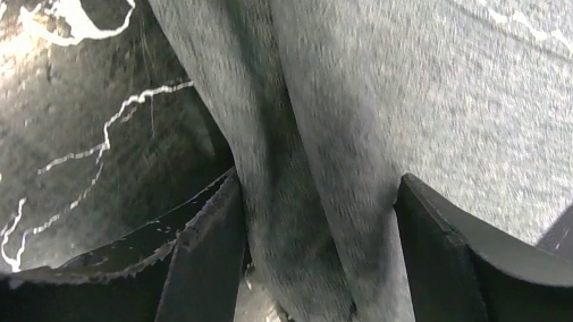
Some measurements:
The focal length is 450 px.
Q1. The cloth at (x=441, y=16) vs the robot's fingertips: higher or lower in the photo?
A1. Higher

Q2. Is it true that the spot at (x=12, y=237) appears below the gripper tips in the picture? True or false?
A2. True

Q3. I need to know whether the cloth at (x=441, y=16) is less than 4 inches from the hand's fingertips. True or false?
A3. True

